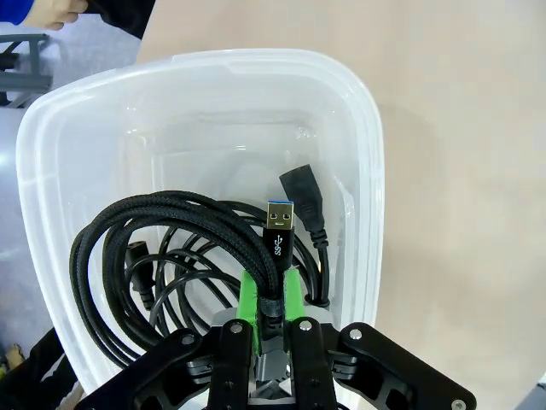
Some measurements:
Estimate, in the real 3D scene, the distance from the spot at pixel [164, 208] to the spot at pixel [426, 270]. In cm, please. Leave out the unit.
22.6
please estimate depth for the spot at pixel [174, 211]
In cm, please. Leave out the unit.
13.5
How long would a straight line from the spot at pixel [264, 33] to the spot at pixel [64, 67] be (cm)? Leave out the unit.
148.0
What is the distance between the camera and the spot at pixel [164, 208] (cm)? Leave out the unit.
13.6
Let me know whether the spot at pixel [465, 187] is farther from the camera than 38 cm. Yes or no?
no
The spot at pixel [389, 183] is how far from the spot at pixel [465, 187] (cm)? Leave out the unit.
7.0
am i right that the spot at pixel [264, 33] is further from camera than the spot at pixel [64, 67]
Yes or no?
no
